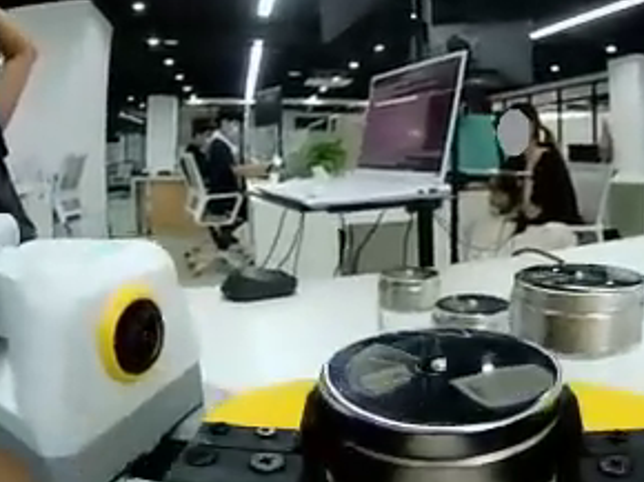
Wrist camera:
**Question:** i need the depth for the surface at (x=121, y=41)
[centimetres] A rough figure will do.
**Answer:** about 563 centimetres

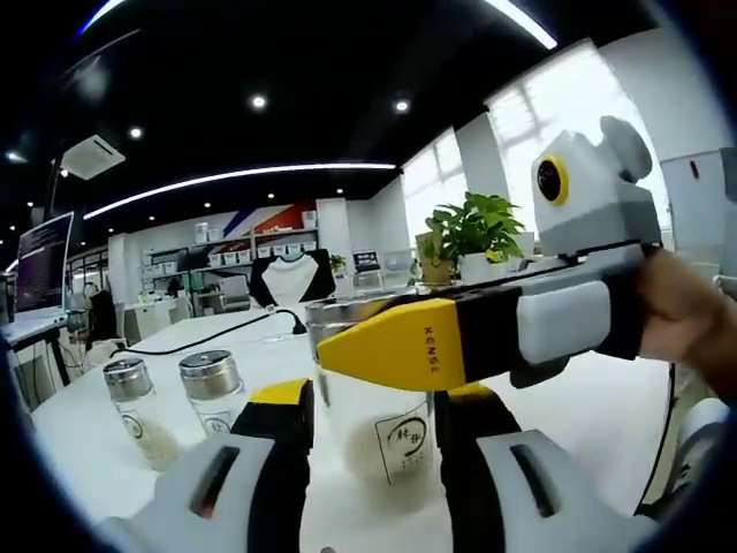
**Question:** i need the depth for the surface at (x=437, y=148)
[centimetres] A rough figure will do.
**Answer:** about 328 centimetres

